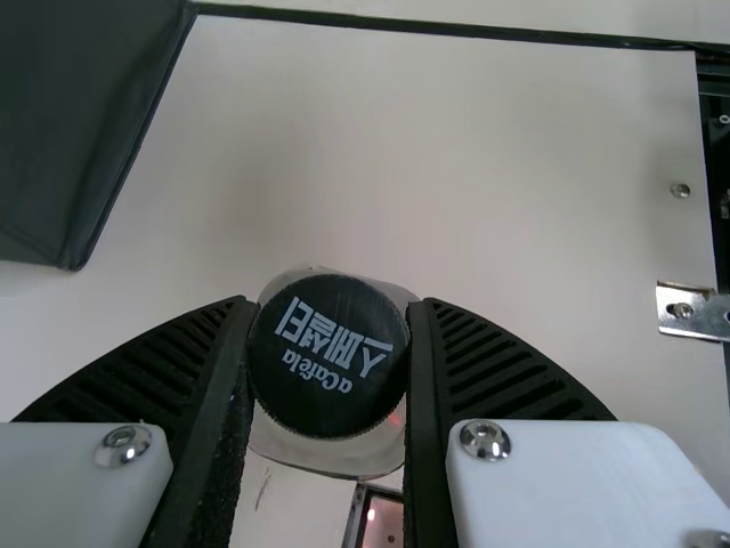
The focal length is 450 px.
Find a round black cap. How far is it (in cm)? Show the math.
Position in the image: (327, 341)
Opposite edges: (328, 274), (328, 437)
Size in pixels = 437 - 274 = 163 px
Physical size: about 3.8 cm
Distance = focal length * physical size / size in pixels = 450 * 3.8 / 163 = 10.5 cm
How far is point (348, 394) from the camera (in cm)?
10.2
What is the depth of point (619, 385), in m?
0.28
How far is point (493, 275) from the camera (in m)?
0.31
